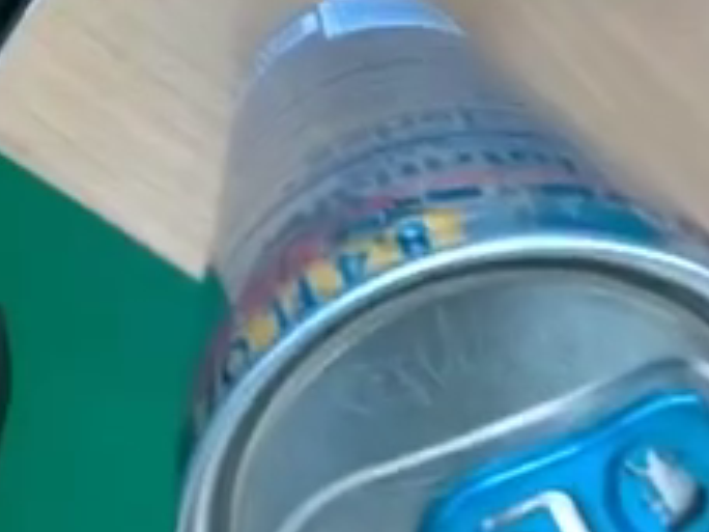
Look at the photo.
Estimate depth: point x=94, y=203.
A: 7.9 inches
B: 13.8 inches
A
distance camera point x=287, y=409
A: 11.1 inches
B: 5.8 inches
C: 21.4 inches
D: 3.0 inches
D
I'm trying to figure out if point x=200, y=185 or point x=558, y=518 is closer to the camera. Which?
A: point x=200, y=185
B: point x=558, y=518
B
